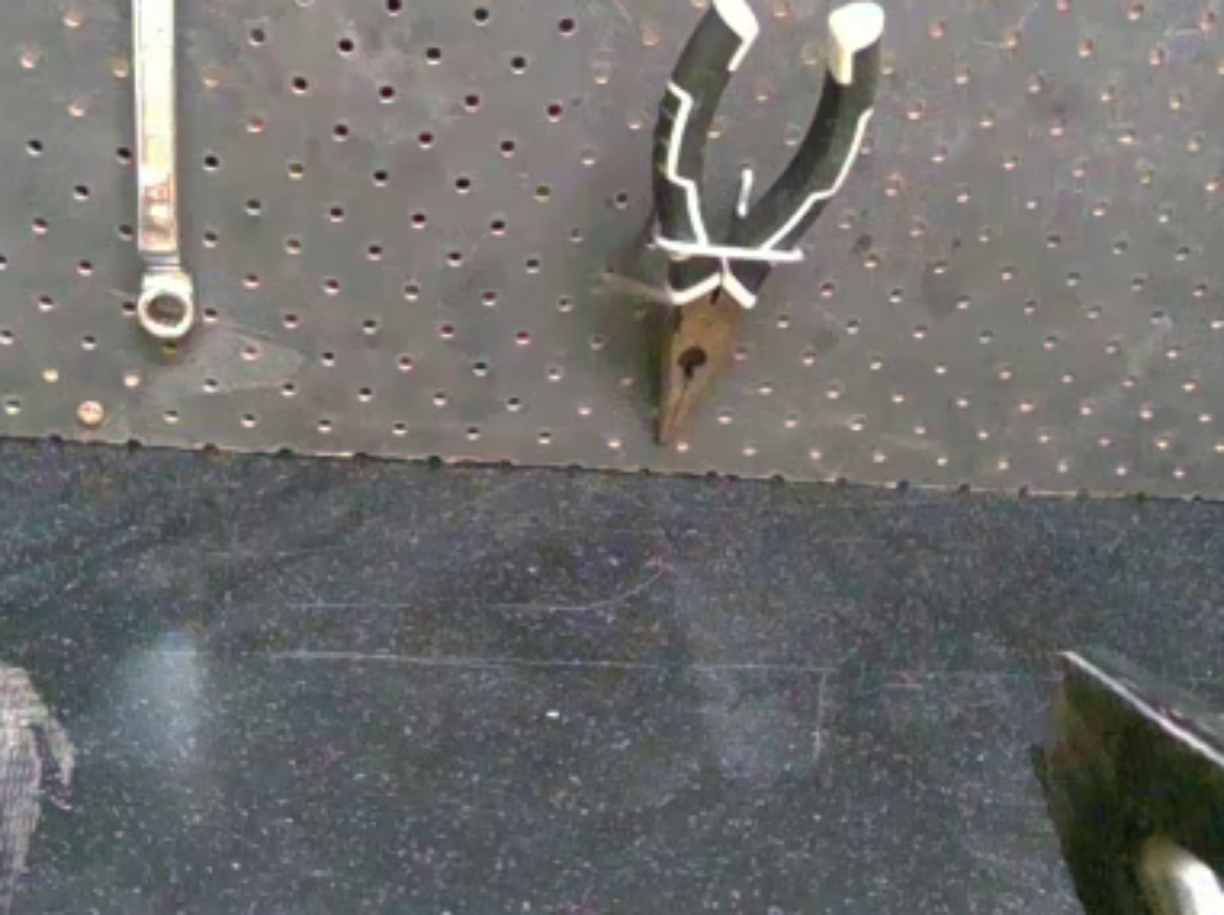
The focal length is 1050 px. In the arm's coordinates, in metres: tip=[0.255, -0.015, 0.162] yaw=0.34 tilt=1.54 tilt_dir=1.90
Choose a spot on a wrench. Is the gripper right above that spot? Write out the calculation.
Wrench: at (155, 49)
Where the gripper would land: below the picture
Offset right in the picture: about -0.117 m
Offset up in the picture: about 0.226 m
Picture right, in the arm's axes = (cos(yaw), sin(yaw)) = (cos(0.34), sin(0.34)) = (0.943, 0.333)
Picture up, in the arm's axes = (-sin(yaw), cos(yaw)) = (-0.333, 0.943)
Move = offset right * picture right + offset up * picture up = -0.117 * (0.943, 0.333) + 0.226 * (-0.333, 0.943) = (-0.186, 0.174) m
Goal = tip + move = (0.255, -0.015) + (-0.186, 0.174) = (0.069, 0.159) m
Distance to move = sqrt((-0.186)^2 + 0.174^2) = 0.255 m
Lined up (within 0.02 m)? 0.255 >= 0.02, so no
